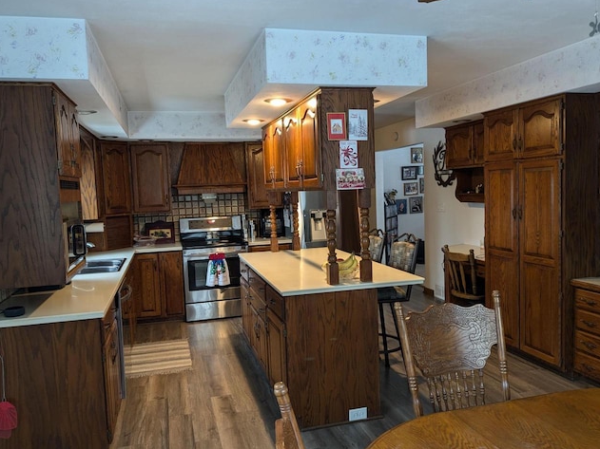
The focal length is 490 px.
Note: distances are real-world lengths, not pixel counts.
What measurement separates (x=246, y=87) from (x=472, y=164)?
2662 mm

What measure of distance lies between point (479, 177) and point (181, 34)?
3795 mm

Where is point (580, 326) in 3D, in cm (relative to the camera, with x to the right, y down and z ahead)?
(211, 76, 372)

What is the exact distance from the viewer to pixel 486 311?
78.8 inches

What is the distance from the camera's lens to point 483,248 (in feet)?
17.5

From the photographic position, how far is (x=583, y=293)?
3.69m

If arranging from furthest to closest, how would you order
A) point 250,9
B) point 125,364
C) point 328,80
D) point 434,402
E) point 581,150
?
point 125,364
point 581,150
point 328,80
point 250,9
point 434,402

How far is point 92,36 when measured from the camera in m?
2.85

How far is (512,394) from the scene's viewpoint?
3.53 m

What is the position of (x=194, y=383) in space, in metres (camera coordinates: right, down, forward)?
(-0.85, 1.28, 3.99)

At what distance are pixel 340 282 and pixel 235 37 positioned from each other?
1.68 m

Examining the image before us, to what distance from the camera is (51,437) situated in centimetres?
277

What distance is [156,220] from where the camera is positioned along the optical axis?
6350mm

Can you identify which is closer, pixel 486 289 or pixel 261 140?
pixel 486 289

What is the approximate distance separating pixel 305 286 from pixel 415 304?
339cm

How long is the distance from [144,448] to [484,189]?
3696mm

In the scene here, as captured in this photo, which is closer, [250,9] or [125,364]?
[250,9]

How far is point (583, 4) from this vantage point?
8.65 ft

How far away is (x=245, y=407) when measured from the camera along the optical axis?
352cm

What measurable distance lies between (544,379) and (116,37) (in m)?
3.87

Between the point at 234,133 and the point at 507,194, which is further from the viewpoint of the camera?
the point at 234,133

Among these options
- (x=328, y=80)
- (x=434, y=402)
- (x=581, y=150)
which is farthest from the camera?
(x=581, y=150)

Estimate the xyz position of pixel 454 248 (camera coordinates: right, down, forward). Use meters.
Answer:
(1.75, 0.27, 5.60)
